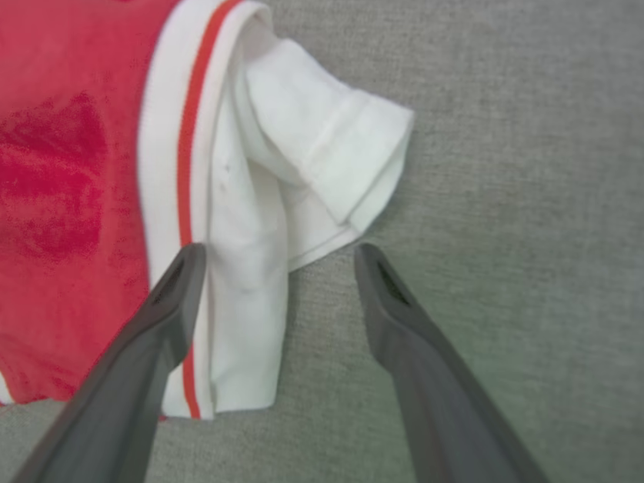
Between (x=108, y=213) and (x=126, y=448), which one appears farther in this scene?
(x=108, y=213)

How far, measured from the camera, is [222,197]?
101 mm

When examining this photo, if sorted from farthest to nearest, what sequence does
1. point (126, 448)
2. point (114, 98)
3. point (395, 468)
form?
point (395, 468) → point (114, 98) → point (126, 448)

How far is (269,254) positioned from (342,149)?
0.04m

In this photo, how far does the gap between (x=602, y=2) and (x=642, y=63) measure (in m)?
0.02

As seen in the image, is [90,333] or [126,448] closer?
[126,448]

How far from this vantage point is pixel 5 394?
5.25 inches

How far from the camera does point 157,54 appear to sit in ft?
0.31

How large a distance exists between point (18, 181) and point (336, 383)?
13.8 cm

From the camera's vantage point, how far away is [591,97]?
123 mm

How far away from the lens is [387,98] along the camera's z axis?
12.9 cm

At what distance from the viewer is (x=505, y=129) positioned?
4.92 inches

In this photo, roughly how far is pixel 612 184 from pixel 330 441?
0.388 feet

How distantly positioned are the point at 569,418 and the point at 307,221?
0.10 metres

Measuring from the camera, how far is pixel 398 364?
0.267 ft

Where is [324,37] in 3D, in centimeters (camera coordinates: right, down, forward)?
(0.1, -7.4, 13.4)

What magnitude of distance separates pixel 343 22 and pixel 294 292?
98 mm

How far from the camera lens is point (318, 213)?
0.390 ft

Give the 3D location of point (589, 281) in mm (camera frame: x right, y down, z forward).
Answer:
(79, 12, 119)

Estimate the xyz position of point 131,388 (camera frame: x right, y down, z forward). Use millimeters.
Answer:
(-34, 27, 64)

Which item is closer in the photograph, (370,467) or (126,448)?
(126,448)

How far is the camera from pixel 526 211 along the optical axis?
4.83 inches

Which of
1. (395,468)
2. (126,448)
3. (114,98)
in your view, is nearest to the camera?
(126,448)
